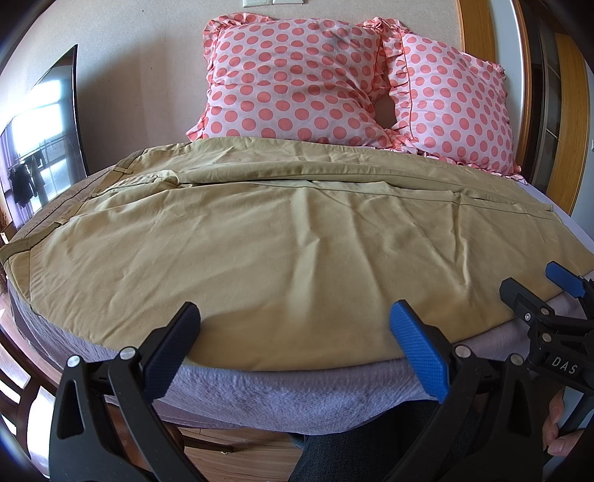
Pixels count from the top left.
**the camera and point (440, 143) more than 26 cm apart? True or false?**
true

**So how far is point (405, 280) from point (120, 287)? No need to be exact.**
19 cm

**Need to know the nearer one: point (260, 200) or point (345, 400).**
point (345, 400)

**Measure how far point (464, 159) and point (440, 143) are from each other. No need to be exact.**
8 cm

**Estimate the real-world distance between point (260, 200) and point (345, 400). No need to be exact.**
19 cm

